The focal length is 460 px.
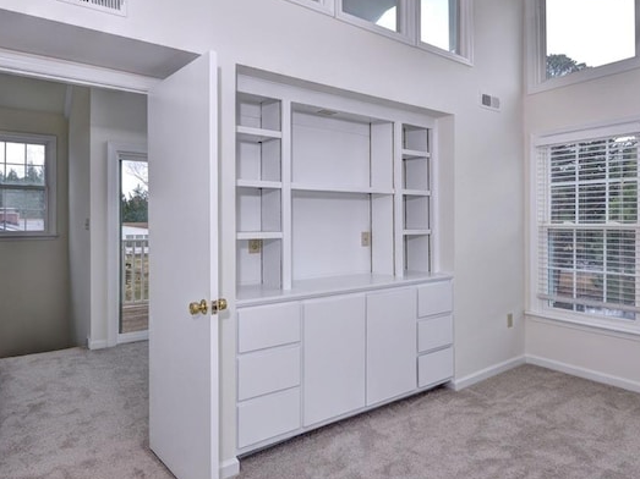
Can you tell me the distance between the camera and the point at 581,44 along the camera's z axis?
3.72 m

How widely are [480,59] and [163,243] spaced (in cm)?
286

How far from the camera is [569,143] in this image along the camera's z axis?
3791 mm

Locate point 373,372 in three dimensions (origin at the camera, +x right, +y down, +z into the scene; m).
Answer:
(0.35, 0.87, 2.99)

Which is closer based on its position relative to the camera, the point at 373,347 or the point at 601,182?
the point at 373,347

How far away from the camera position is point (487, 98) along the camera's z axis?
3.75 meters

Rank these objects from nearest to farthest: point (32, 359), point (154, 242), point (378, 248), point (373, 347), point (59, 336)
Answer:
1. point (154, 242)
2. point (373, 347)
3. point (378, 248)
4. point (32, 359)
5. point (59, 336)

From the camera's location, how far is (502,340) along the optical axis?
3.91 m

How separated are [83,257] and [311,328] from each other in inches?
137

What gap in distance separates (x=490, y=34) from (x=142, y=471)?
391 cm

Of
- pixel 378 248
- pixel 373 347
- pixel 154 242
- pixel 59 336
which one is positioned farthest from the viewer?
pixel 59 336

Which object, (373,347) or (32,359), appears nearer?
(373,347)

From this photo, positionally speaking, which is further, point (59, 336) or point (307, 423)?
point (59, 336)

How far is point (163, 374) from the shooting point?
2.41 metres

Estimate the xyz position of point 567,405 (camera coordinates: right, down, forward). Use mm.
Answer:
(1710, 1147, 3143)

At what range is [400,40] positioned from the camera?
314 cm

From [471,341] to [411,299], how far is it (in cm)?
83

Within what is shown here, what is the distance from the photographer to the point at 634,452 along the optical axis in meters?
2.49

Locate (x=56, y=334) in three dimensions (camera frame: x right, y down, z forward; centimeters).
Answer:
(-338, 122, 602)

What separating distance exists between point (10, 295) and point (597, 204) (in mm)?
6345

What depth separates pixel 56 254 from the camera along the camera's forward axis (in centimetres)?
591

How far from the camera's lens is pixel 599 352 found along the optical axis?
11.8 ft

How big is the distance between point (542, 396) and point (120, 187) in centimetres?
444
